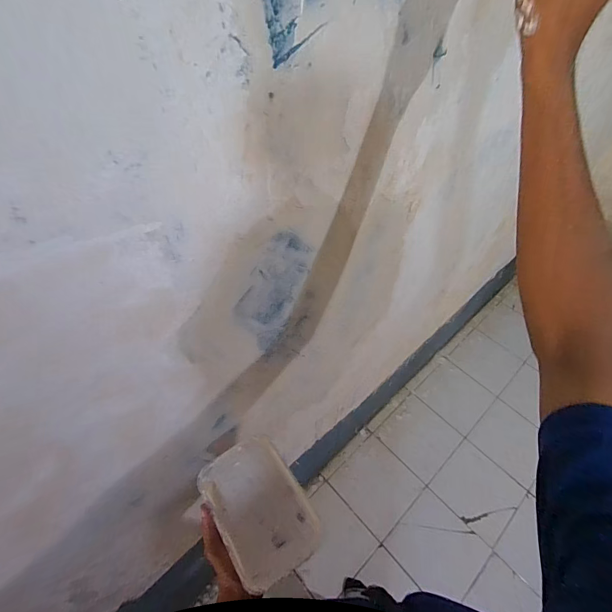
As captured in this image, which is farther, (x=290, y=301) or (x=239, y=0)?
(x=290, y=301)

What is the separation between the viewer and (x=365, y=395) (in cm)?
125.0

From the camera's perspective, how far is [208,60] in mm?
231

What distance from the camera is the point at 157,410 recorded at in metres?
0.42

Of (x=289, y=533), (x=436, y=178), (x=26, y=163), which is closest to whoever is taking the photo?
(x=26, y=163)

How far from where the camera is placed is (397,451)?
1.65 metres

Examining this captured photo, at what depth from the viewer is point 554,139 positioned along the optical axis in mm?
288

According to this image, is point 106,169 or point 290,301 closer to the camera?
point 106,169

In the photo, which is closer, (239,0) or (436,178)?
(239,0)

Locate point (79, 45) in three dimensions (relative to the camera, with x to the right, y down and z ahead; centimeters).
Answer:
(-11.9, -13.8, 18.4)

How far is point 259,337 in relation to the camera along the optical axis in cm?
48.9

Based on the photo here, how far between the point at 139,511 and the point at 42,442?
0.29m

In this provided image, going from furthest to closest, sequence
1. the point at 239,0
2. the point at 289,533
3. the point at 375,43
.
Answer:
1. the point at 289,533
2. the point at 375,43
3. the point at 239,0

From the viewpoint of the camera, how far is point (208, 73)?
23.5 cm

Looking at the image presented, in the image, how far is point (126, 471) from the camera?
17.83 inches

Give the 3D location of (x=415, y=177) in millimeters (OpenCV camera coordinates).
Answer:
(169, -198, 536)

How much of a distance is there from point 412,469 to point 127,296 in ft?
5.44

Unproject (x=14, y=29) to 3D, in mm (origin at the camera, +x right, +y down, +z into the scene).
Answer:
(-139, -132, 166)

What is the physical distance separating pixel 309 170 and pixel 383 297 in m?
0.45

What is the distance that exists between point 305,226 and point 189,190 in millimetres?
162

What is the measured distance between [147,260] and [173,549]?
2.519ft

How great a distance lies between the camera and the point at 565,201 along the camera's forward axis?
11.71 inches

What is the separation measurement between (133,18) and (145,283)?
0.597ft
